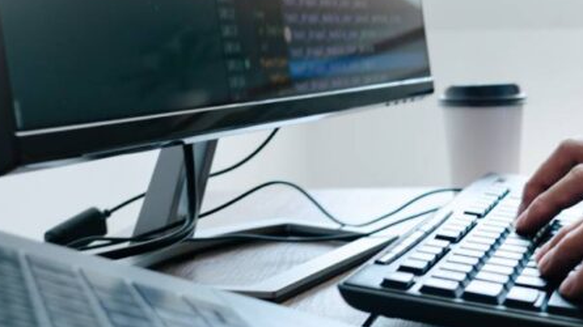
I'm wondering whether the takeaway coffee cup is less wide than 6.2 in. yes
distance from camera to the takeaway coffee cup? 46.9 in
